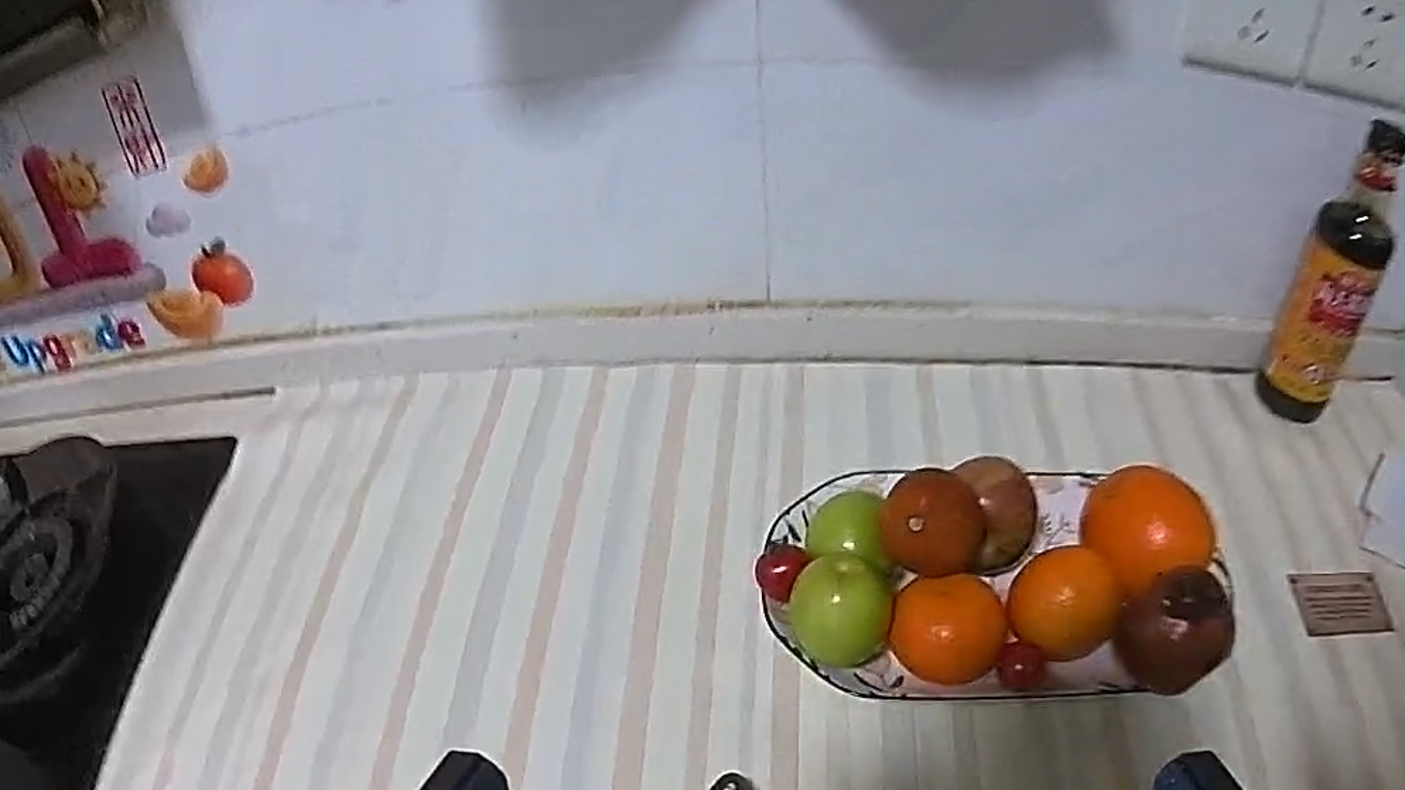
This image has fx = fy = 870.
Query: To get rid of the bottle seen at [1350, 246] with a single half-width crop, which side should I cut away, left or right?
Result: right
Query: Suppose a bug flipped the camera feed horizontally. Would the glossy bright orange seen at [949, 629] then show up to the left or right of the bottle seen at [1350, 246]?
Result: right
